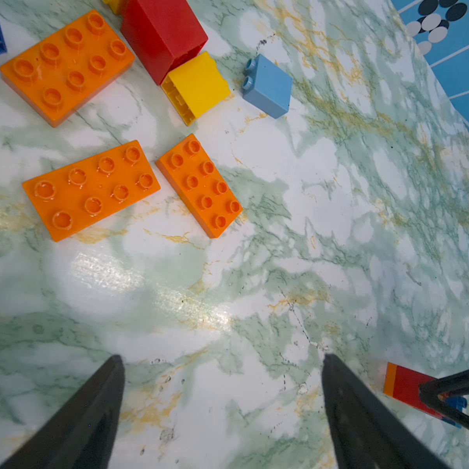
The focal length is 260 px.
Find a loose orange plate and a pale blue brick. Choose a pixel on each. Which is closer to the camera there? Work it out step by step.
Loose orange plate: pixel (91, 189), depth: about 14.7 cm
Pale blue brick: pixel (267, 84), depth: about 21.6 cm
Compare the depths: 14.7 < 21.6
Closer: loose orange plate
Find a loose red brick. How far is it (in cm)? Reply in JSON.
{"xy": [162, 34], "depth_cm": 15.3}
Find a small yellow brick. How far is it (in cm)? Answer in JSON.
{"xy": [196, 86], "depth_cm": 18.0}
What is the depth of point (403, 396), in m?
0.281
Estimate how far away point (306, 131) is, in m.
0.260
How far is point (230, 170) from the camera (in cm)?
20.8
